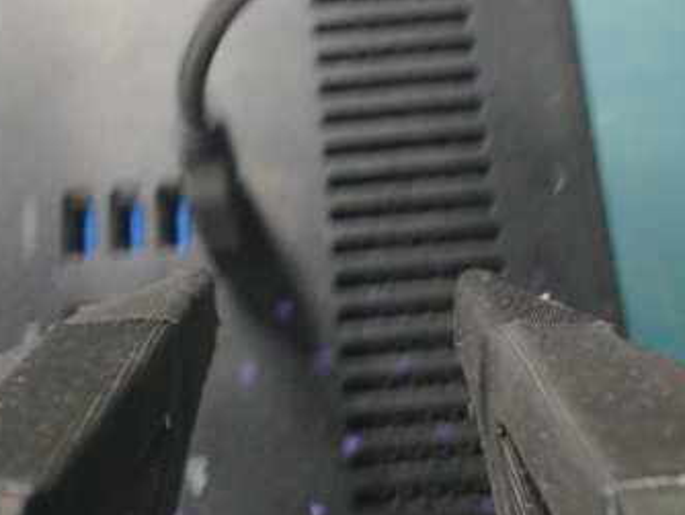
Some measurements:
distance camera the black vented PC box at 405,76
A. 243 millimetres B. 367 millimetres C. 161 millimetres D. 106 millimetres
A
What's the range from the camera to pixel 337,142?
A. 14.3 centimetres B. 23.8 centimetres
B
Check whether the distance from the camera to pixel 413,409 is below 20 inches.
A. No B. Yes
B
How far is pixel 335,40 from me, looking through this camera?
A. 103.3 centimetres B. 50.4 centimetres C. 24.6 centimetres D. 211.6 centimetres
C
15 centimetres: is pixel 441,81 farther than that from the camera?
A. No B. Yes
B
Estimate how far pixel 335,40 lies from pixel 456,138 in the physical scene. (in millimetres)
29 millimetres
